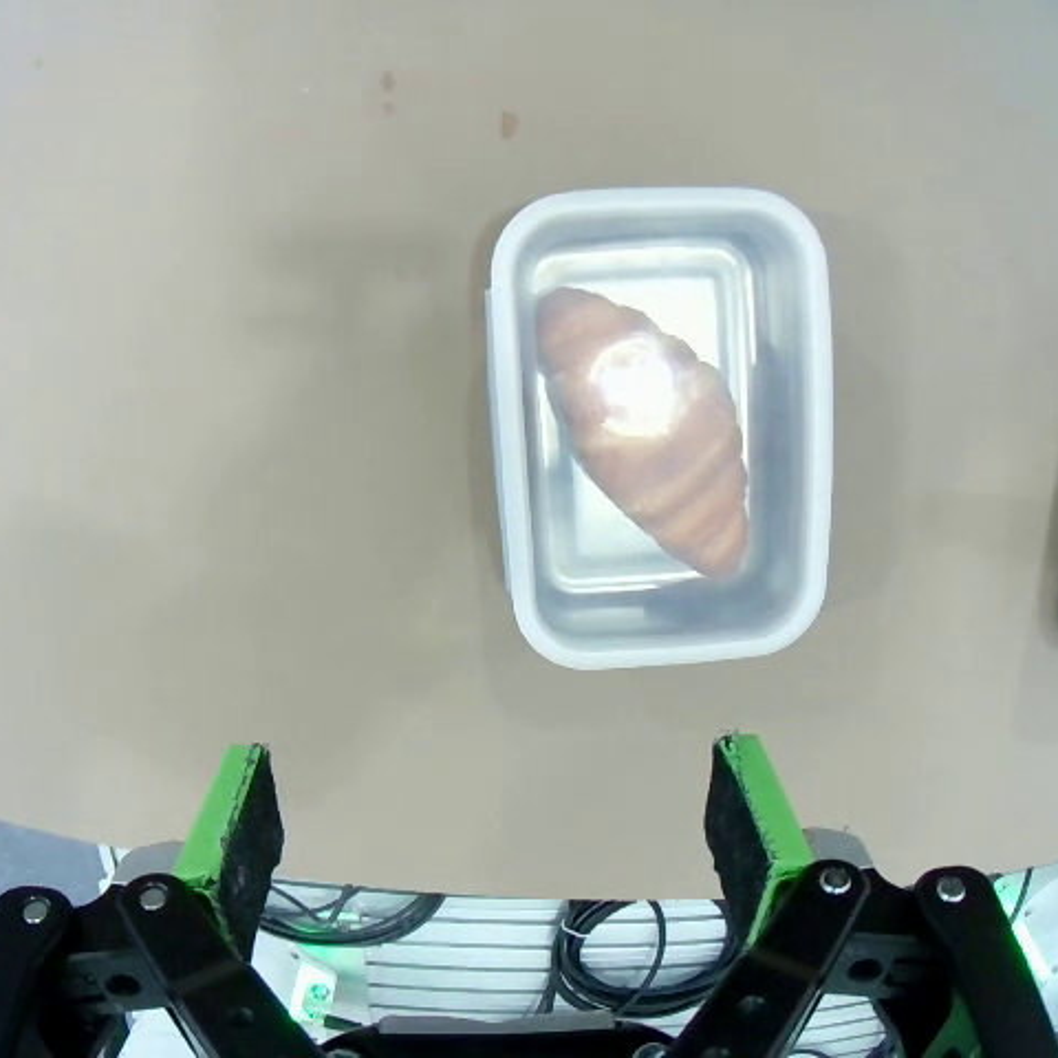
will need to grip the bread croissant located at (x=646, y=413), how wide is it 6.7 cm
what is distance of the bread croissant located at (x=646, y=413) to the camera 31.0 cm
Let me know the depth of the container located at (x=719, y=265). 33.5 cm
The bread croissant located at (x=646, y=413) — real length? 12.6 cm
